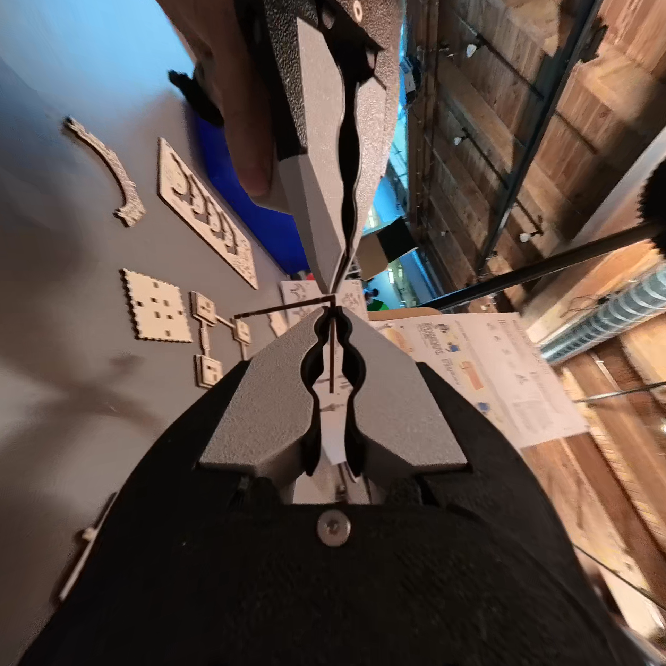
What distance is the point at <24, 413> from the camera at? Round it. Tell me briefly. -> 11 centimetres or so.
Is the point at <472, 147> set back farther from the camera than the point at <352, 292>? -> yes
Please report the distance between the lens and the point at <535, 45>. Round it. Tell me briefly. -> Roughly 291 centimetres from the viewpoint.
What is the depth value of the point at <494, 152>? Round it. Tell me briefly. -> Roughly 414 centimetres.
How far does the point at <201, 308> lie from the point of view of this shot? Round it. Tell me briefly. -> Somewhere near 23 centimetres.
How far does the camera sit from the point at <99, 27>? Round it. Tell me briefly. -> Approximately 25 centimetres.
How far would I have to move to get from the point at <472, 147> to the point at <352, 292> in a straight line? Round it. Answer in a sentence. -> It comes to 550 centimetres.
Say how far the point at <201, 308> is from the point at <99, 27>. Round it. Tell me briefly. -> roughly 27 centimetres
